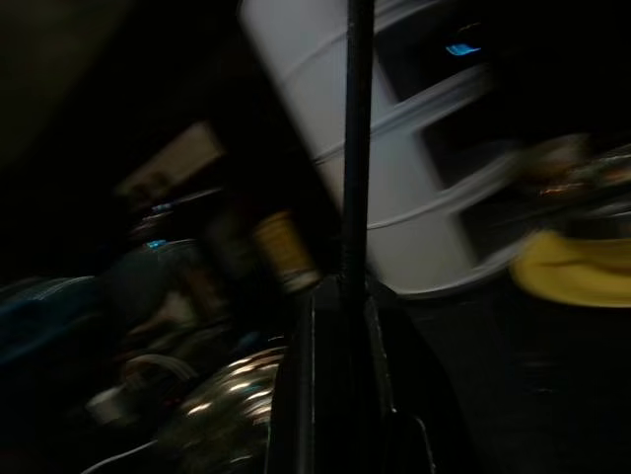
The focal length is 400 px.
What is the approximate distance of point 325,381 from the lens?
2.60 inches

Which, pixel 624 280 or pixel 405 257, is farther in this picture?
pixel 405 257

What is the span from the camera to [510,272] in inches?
17.88

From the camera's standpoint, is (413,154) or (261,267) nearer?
(413,154)

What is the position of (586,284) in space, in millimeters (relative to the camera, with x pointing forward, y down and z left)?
(350, 50, -241)

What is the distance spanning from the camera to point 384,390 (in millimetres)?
65

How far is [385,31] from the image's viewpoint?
43.0 centimetres

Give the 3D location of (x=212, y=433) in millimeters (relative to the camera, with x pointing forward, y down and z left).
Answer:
(391, 203, 103)

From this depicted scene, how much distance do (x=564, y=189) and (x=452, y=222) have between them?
115mm

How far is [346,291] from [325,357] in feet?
0.064

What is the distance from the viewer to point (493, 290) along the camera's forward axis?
0.441 m

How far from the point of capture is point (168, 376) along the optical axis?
62.5 centimetres

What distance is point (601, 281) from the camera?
342 mm

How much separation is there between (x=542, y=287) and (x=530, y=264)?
50mm

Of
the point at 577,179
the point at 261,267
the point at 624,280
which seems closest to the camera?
the point at 624,280

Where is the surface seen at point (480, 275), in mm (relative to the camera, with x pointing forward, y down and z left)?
(449, 53, -188)

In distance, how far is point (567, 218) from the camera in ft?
1.152

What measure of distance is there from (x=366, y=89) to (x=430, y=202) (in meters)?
0.386

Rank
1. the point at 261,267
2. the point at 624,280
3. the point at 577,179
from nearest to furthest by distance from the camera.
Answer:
the point at 624,280
the point at 577,179
the point at 261,267

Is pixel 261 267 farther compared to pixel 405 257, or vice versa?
pixel 261 267

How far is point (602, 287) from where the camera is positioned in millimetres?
334

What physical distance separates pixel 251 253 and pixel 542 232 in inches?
20.20

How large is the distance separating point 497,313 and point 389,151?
0.668 ft
